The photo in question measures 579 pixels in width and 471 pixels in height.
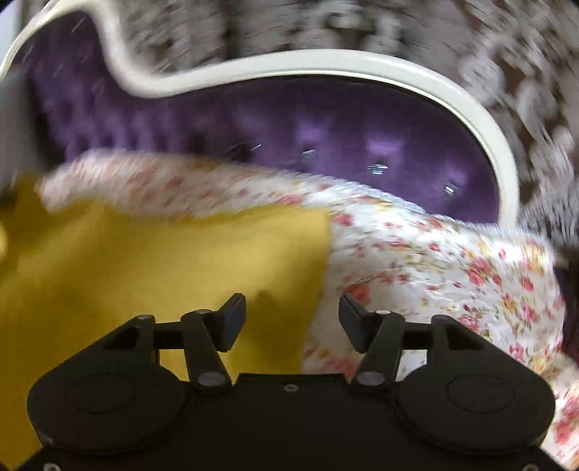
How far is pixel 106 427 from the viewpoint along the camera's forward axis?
0.03 meters

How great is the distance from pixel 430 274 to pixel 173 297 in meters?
0.26

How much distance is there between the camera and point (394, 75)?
0.29 m

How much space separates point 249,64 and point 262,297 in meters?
0.36

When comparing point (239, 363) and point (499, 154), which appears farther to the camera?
point (499, 154)

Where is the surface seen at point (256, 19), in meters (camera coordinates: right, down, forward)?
(-0.055, -0.342, 0.317)

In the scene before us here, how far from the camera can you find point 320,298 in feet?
0.75

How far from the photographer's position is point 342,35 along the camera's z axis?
0.971 ft

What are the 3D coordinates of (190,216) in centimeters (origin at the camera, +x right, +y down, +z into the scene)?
(-12.8, -2.7, 32.5)

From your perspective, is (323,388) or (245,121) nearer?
(323,388)

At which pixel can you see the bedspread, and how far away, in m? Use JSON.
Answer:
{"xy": [434, 261], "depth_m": 0.270}

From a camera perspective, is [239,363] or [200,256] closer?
[239,363]

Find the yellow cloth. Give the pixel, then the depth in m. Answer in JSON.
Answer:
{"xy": [145, 265], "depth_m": 0.249}

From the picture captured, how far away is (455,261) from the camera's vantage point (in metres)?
0.28

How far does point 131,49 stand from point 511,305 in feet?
2.68

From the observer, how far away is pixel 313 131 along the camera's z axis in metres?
0.34

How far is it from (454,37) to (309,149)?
0.883 feet

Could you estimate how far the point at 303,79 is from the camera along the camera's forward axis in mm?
332

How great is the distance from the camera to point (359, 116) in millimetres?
315
